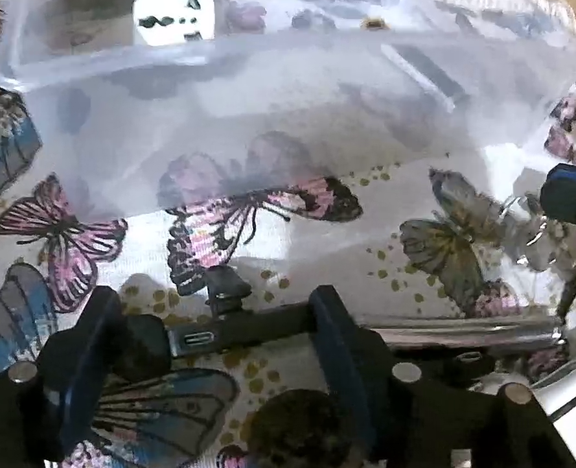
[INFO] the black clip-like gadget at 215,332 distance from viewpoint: 11.2cm.
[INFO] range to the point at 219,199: 14.8cm.
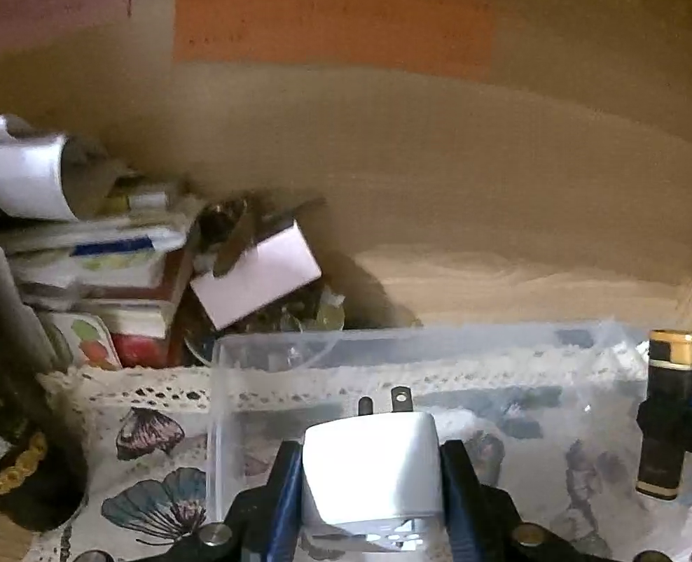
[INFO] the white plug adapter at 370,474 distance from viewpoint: 9.4cm.
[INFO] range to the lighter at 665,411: 13.5cm.
